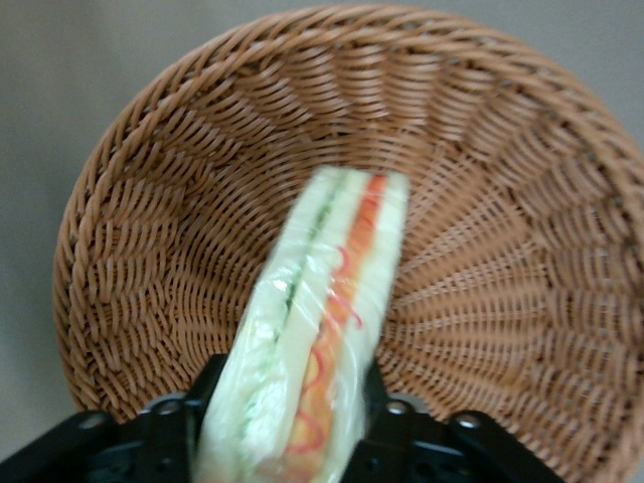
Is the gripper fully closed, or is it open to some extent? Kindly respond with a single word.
Open

For this image, determine the depth of pixel <270, 223>. (in cm) Number only.
22.1

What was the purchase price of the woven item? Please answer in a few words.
The photo cannot show that.

I want to know how far the sandwich seen at <313, 342> is from the camera. (in cm) Number only.
14.2

How far is pixel <444, 209> from where the picture was taken (cm)? Number only.
21.0

Is pixel <28, 41> nearer the camera than pixel <622, 24>, or is it the reverse?
pixel <622, 24>

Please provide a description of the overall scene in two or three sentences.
A wrapped sandwich with visible layers of filling is positioned at the black jaws of a gripper. Behind it is a round, brown woven basket that is otherwise empty. The basket rests against a plain grey background, and the image is somewhat blurred.

